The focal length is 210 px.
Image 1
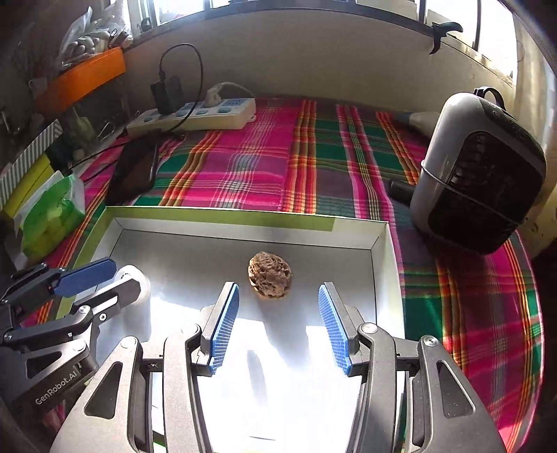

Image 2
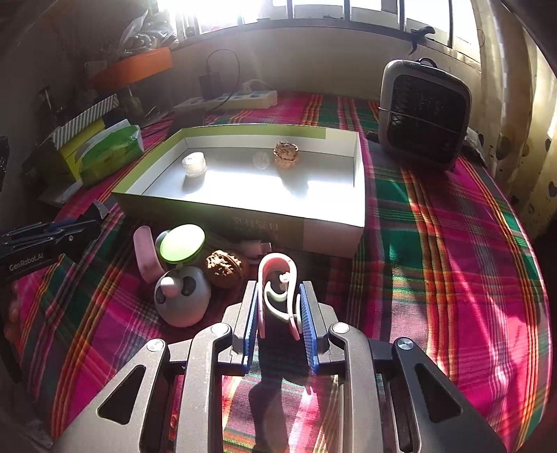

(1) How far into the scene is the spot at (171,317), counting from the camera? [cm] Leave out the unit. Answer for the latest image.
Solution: 11.6
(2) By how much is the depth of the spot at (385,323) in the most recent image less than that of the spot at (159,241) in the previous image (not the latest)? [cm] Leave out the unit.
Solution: 5.4
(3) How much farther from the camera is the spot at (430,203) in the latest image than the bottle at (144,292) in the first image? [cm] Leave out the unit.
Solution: 4.3
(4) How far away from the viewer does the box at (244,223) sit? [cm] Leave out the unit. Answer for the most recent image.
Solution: 14.8
